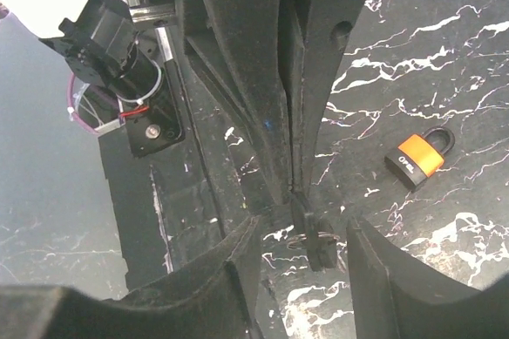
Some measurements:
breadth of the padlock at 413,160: 42 mm
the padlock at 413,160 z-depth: 375 mm
